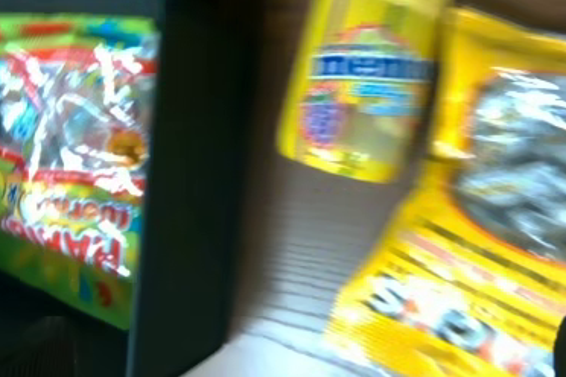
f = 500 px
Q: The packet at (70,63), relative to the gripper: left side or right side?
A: Left.
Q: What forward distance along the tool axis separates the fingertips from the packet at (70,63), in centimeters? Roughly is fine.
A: Approximately 20 centimeters.
